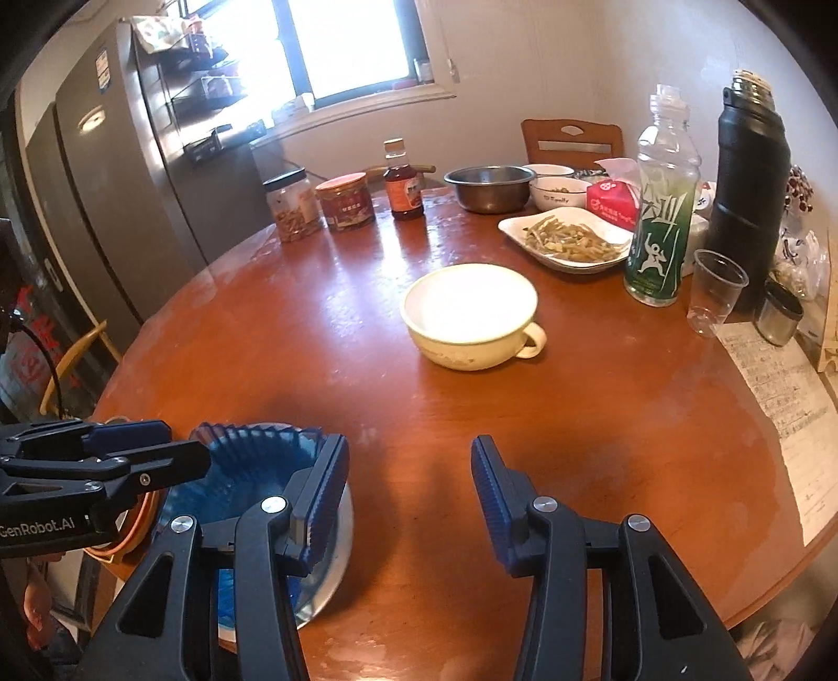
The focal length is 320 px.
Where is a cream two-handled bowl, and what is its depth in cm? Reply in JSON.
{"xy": [466, 318], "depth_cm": 26.8}
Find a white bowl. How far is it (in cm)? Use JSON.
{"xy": [554, 195], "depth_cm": 41.4}
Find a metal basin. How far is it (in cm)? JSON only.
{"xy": [490, 190], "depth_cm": 46.8}
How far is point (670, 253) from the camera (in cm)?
23.0
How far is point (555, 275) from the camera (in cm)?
34.5
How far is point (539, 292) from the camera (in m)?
0.326
